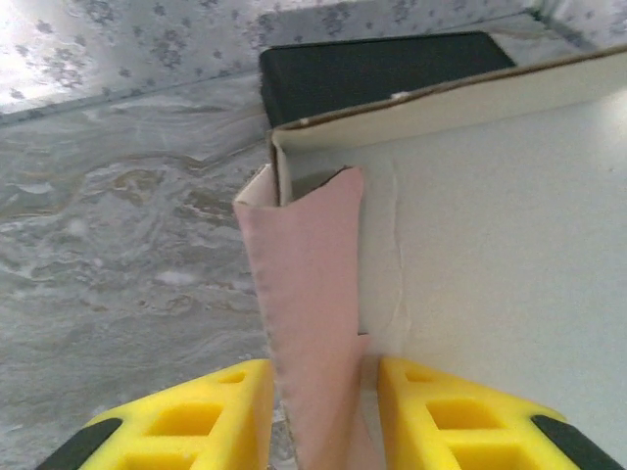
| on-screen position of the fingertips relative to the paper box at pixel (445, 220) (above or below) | Below |
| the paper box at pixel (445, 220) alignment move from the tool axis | Right by 3.0 centimeters / up by 3.4 centimeters |
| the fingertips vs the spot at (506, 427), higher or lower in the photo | Higher |
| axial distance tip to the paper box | 2.0 centimeters |
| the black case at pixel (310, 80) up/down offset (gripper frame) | Up by 4.5 centimeters |
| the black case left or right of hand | Left |
